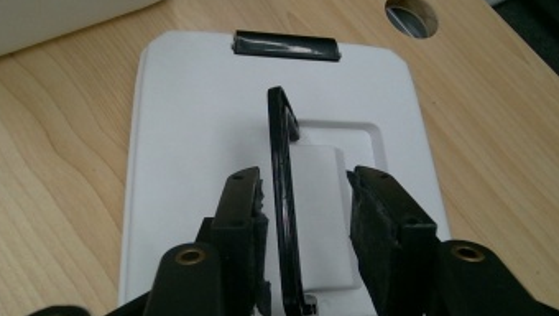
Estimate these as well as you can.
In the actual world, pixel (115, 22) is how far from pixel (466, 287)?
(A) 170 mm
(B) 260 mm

B

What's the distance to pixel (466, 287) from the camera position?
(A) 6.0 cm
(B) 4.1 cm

A

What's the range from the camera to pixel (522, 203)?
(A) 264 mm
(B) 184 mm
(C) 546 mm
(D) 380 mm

A

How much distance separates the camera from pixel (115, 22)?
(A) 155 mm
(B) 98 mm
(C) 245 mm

C

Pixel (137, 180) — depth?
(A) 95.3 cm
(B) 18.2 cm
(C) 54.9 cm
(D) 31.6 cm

B

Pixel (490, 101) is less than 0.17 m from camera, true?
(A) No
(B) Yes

A

